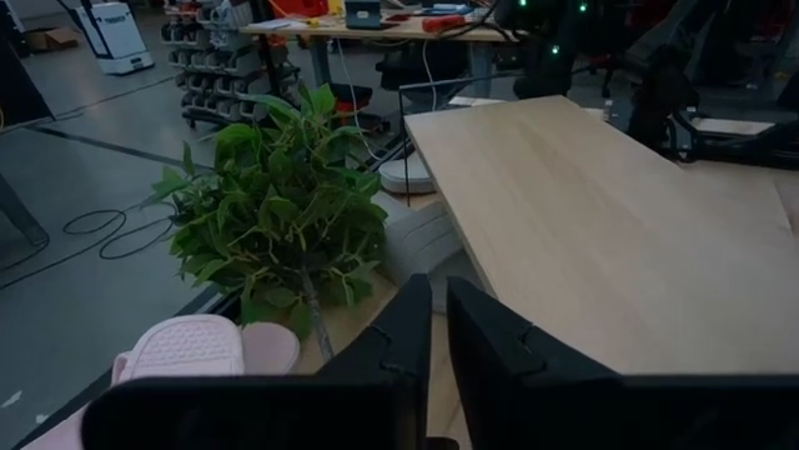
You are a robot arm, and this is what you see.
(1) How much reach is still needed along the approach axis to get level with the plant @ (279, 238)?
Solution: about 217mm
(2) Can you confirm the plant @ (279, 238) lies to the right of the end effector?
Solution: no
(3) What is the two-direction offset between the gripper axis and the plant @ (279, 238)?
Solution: 113mm to the left and 67mm down
